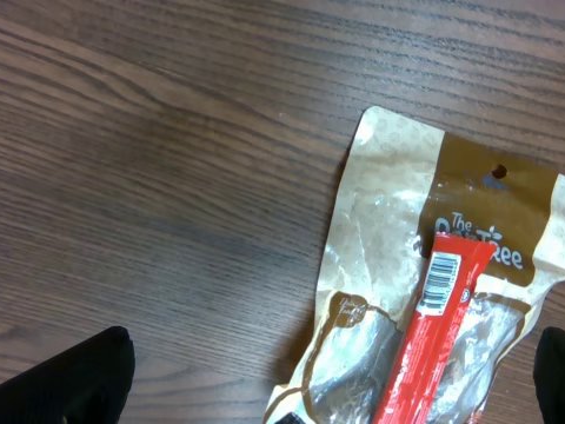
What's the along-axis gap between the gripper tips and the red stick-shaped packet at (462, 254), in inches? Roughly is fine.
4 inches
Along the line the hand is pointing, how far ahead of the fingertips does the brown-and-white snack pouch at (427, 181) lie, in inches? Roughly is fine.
5 inches
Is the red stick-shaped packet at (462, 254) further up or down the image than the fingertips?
up
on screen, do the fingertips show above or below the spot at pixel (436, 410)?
above
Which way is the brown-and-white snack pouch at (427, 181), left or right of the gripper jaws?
right
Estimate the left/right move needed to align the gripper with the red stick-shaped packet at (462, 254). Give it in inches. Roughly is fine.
right: 3 inches
